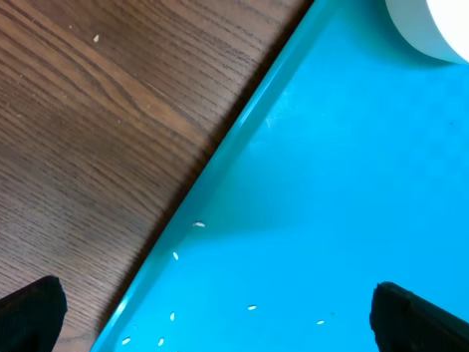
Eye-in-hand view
**Question:** how far forward along the approach axis is the teal tray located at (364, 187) relative to the finger tips
1) 0.25 m
2) 0.12 m
**Answer:** 2)

**Question:** Determine whether the teal tray is positioned to the right of the gripper in the frame.
1) Yes
2) No
**Answer:** 1)

